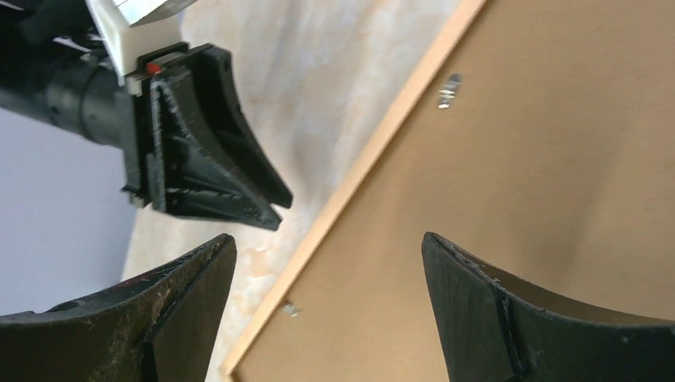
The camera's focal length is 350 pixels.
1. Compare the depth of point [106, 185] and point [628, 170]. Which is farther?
point [106, 185]
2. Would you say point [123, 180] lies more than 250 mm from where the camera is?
yes
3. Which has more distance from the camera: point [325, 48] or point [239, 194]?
point [325, 48]
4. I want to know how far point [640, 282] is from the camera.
roughly 153 mm
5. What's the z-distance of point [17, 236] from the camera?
roughly 503 mm
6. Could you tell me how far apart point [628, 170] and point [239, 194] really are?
roughly 219 mm
